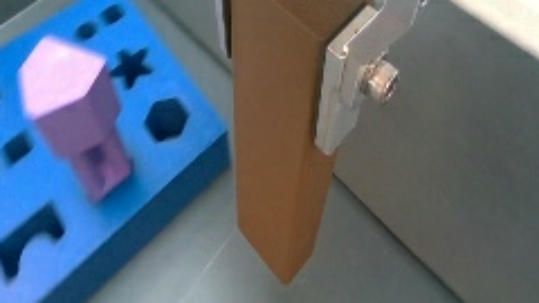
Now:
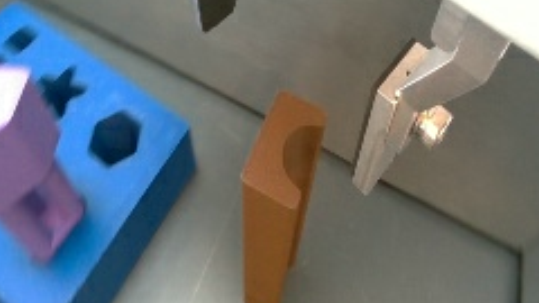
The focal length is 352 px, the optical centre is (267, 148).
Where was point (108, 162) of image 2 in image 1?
[157, 138]
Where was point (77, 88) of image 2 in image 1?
[146, 68]
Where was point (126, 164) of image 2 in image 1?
[170, 144]
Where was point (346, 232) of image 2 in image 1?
[348, 267]
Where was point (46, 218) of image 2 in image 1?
[101, 168]
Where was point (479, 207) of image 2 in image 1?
[481, 292]
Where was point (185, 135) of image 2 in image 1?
[222, 135]
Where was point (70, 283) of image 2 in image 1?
[111, 224]
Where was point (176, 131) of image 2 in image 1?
[215, 129]
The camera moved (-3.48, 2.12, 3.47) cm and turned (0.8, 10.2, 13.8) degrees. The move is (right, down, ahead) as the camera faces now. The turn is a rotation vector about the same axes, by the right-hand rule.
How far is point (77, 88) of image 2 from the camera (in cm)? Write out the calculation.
Match in image 1: (146, 68)
Lens distortion: small, but non-square pixels can throw off triangulation
Depth ≈ 32.1 cm
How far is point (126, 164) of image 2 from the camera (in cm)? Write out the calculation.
Match in image 1: (170, 144)
Lens distortion: small
Without the rotation = (170, 144) rotated by (-0.8, -10.2, -13.8) degrees = (102, 182)
Disparity in x = 102 - 126 = -24 px
Pixels from centre = 102 - 267 = -165 px
Depth = (focal length × move right - pixels from centre × move ahead) / disparity = (352 × (-3.48) - (-165) × 3.47) / (-24) = (-1224.96 - (-572.55)) / (-24) = -652.41 / (-24) = 27.2 cm
